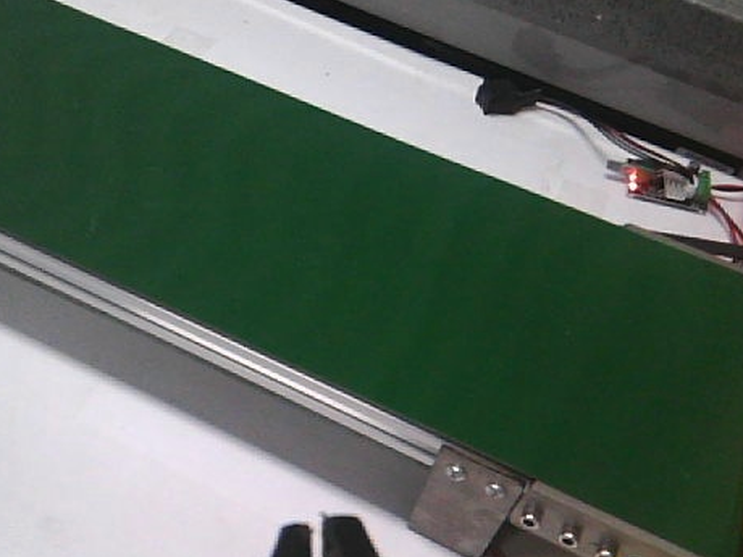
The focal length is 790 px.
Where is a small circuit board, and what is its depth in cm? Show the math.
Position in the image: (658, 183)
Edges: (654, 202), (663, 163)
Apparent span = sqrt((663 - 654)**2 + (202 - 163)**2) = 40 px
Actual span ~ 2.6 cm
Distance from the camera = focal length * actual span / apparent span = 790 * 2.6 / 40 = 51.4 cm
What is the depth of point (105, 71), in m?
0.397
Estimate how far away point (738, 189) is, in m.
0.498
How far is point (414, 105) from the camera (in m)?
0.524
